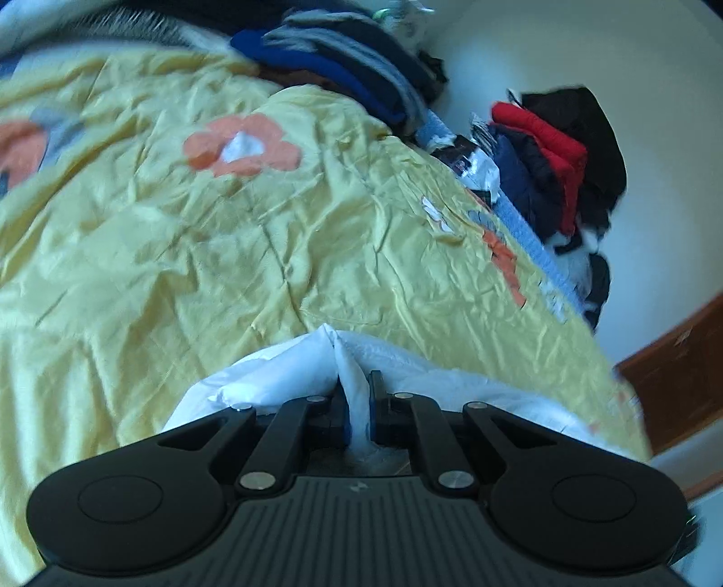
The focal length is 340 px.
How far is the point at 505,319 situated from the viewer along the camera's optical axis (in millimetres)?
355

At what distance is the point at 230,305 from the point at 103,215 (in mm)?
88

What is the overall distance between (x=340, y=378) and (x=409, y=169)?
35.1 centimetres

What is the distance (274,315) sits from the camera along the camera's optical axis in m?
0.171

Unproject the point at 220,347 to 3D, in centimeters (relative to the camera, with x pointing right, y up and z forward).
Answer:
(-6.2, -2.1, 14.2)

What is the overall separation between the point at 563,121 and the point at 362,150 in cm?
145.7

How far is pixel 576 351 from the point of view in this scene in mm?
494

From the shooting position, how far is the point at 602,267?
160.6 cm

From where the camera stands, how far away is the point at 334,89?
0.376 m

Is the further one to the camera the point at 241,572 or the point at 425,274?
the point at 425,274

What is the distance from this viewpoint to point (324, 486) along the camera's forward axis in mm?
58

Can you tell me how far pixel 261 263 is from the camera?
181mm

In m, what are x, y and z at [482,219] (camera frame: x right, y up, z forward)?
(0.195, 0.129, 0.505)

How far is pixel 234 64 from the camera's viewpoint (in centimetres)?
33.5

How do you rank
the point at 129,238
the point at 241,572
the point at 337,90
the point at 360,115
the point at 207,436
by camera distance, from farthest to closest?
the point at 337,90, the point at 360,115, the point at 129,238, the point at 207,436, the point at 241,572

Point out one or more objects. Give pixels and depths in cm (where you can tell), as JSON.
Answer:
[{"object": "wooden cabinet", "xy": [678, 370]}, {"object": "white garment", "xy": [280, 375]}, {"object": "yellow flowered bedspread", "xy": [225, 235], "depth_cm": 17.3}]

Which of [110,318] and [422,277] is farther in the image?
[422,277]

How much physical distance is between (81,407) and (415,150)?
52.4cm
